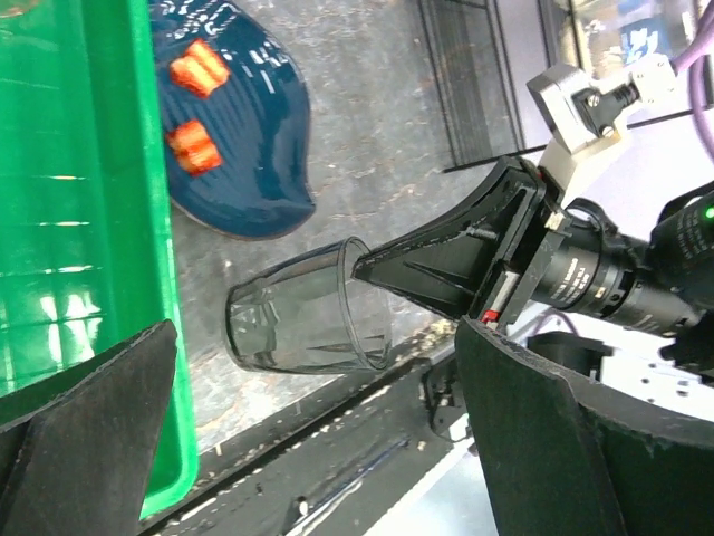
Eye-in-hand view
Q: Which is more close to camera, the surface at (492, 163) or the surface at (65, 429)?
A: The surface at (65, 429)
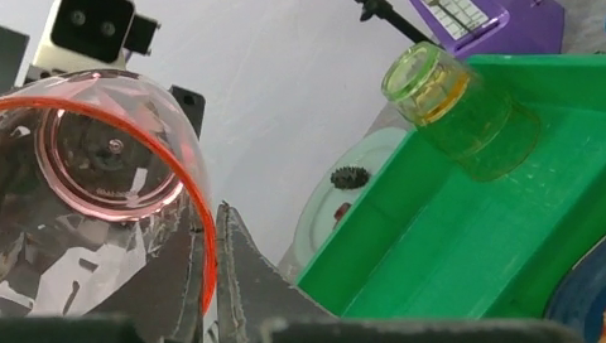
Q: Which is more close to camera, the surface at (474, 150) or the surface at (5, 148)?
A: The surface at (5, 148)
